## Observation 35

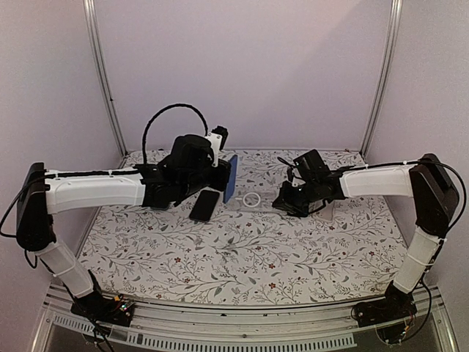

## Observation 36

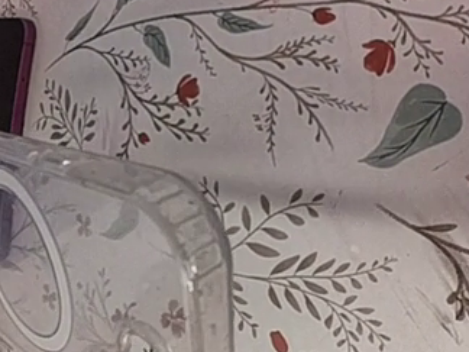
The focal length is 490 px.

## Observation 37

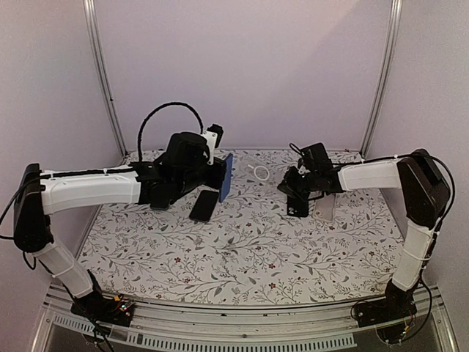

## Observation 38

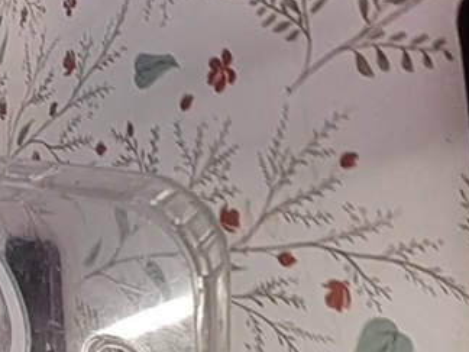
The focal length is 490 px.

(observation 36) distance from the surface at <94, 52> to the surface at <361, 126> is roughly 13cm
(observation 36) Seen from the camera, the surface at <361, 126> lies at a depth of 15cm.
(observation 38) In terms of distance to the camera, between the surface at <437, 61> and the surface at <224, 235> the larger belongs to the surface at <224, 235>.
